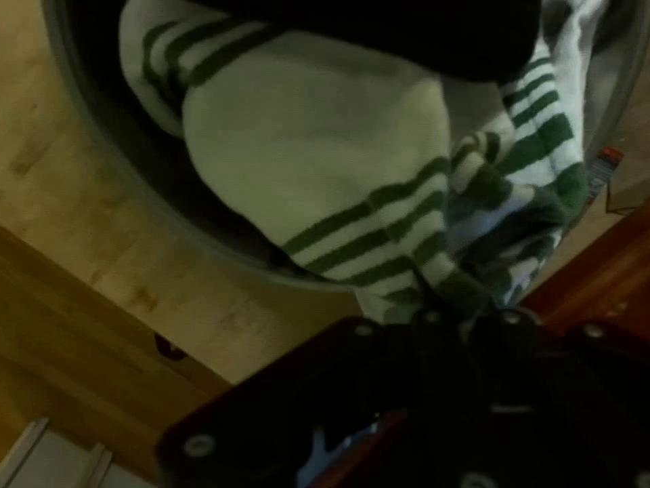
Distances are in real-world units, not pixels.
<question>Could you work out the distance between the spot at (630, 158) and the spot at (59, 138)?</question>
<answer>Roughly 0.417 m</answer>
<question>What's the z-distance of the spot at (646, 213) from the camera?</question>
<answer>Roughly 0.247 m</answer>
<question>Need depth of the spot at (208, 294) from the camera.</question>
<answer>Roughly 0.411 m</answer>
<question>From this vantage point, how far off is the spot at (565, 317)?</question>
<answer>Roughly 0.252 m</answer>
<question>How far does the spot at (420, 303) sit from the spot at (565, 317)?</question>
<answer>Roughly 0.146 m</answer>
<question>If I drew a straight line from the spot at (208, 294) to the spot at (120, 457), how long would it be?</question>
<answer>Roughly 1.493 m</answer>
